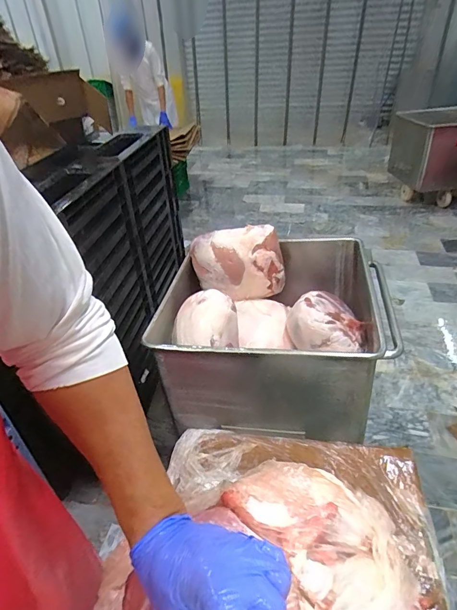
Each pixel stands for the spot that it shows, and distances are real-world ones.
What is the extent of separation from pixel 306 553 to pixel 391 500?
0.806ft

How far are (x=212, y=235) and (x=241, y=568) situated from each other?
116.4cm

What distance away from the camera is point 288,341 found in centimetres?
123.5

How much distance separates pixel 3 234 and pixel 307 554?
0.394m

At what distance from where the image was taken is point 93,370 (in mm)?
368

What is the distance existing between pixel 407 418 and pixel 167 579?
4.672 ft

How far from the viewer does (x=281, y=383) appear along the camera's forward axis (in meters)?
1.034

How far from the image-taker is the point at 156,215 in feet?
6.179

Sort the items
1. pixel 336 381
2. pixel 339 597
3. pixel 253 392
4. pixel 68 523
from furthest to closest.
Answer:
pixel 253 392 → pixel 336 381 → pixel 68 523 → pixel 339 597

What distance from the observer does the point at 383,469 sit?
58.4 cm

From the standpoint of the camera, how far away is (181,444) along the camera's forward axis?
0.655m

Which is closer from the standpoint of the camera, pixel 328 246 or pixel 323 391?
pixel 323 391

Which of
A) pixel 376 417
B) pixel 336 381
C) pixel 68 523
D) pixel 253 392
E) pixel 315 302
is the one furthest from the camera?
pixel 376 417

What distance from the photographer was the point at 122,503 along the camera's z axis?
0.348m

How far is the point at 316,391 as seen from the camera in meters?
1.011

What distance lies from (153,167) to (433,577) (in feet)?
5.655

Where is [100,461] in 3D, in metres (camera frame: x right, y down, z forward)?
(-0.123, 0.150, 0.358)

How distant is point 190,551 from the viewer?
1.040 ft

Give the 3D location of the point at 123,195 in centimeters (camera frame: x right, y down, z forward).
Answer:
(-37.6, -39.0, 133.3)

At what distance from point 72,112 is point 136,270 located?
68.2 centimetres

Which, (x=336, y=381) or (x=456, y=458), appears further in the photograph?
(x=456, y=458)

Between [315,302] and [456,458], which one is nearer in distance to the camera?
[315,302]

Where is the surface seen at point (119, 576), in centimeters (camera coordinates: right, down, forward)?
(-14.8, 36.7, 50.5)
